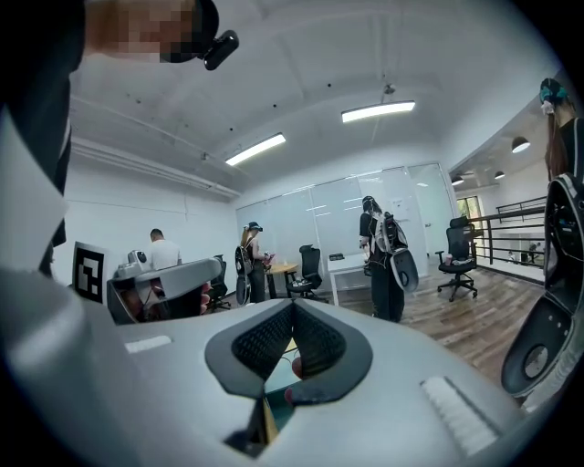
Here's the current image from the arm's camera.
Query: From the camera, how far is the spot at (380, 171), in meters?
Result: 2.379
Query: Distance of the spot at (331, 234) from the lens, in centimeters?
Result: 269.3
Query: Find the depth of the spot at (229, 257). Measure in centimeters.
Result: 323.4
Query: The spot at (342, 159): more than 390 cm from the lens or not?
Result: No.
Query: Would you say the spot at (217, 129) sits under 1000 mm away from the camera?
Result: No.
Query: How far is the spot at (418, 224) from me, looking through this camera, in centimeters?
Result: 211.1
